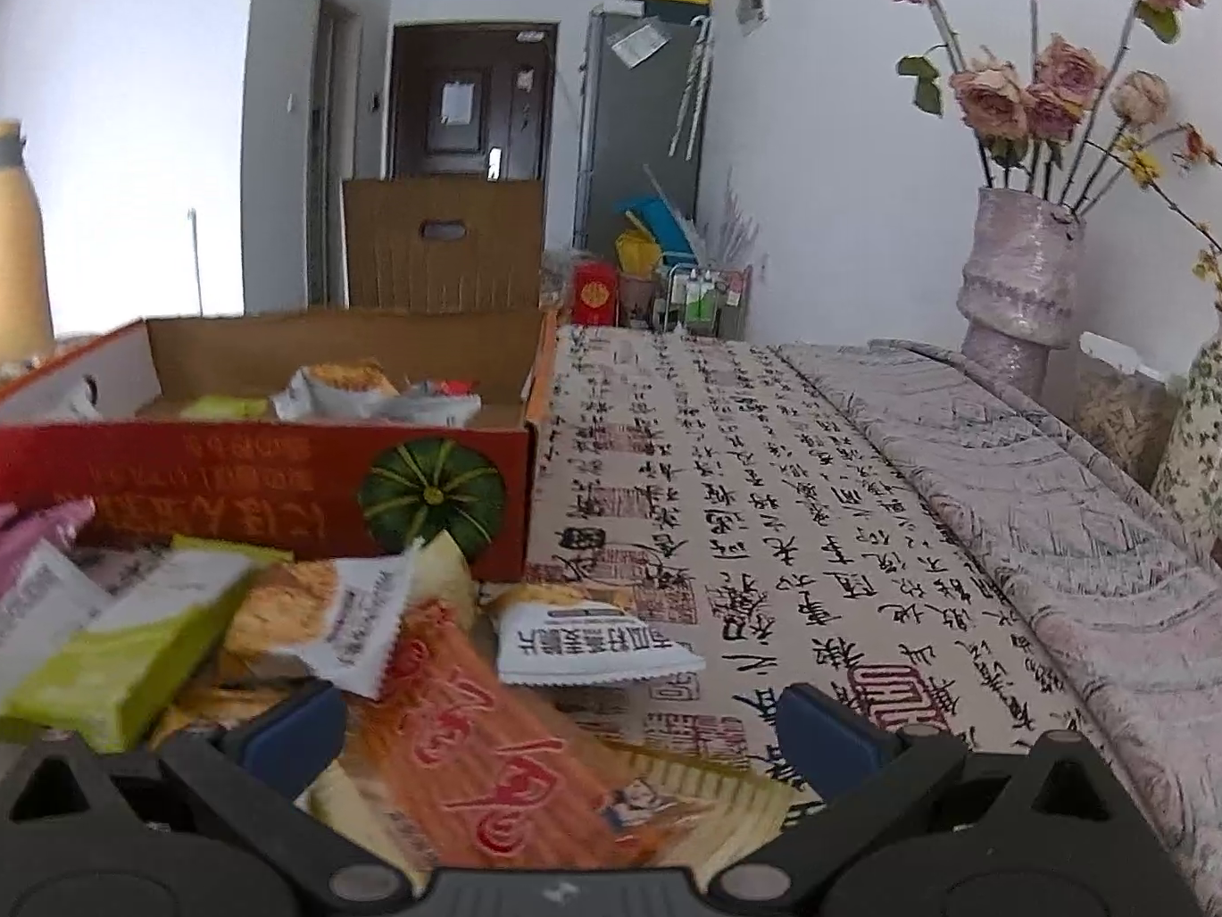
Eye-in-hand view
Q: Work out how long the white packet at (589, 646) is. [inches] Round it.
A: Approx. 2 inches
Q: Any idea how far the orange-red packet at (491, 762) is from the green packet at (116, 664) in inches? Round it.
A: Approx. 5 inches
